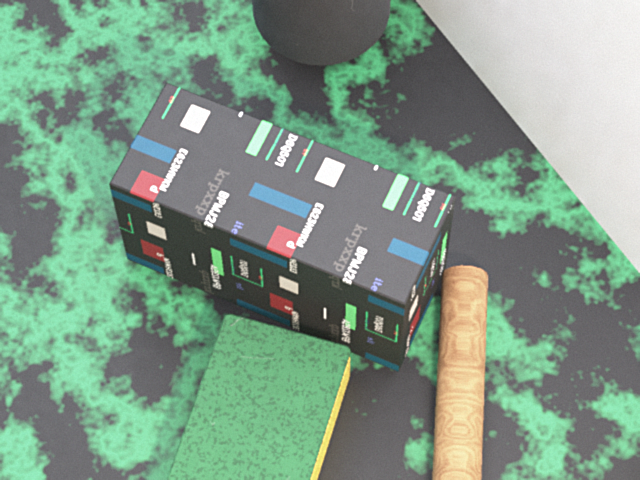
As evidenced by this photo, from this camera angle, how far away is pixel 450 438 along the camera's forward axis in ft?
2.974

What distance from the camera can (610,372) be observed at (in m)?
0.948

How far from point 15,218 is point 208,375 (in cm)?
16.1

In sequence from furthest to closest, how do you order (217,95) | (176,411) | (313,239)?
(217,95)
(176,411)
(313,239)

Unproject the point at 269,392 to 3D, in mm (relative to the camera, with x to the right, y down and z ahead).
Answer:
(-26, 78, 905)

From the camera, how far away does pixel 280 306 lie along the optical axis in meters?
0.939

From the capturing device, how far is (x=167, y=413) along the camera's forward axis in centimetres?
93.9

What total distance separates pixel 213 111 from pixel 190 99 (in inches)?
0.55

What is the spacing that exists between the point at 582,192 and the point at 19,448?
1.106ft

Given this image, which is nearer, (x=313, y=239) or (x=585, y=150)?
(x=313, y=239)

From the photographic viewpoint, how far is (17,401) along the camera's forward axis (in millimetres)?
942

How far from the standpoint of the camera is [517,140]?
100.9cm

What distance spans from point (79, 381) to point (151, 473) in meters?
0.065

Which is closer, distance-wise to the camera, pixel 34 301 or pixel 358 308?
pixel 358 308

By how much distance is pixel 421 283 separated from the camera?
35.24 inches

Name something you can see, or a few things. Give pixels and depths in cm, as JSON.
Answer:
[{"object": "box", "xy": [282, 225], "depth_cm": 88.4}]

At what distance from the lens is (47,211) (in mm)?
991

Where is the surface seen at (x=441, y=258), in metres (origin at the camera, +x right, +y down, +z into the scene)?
(0.064, 0.010, 0.935)
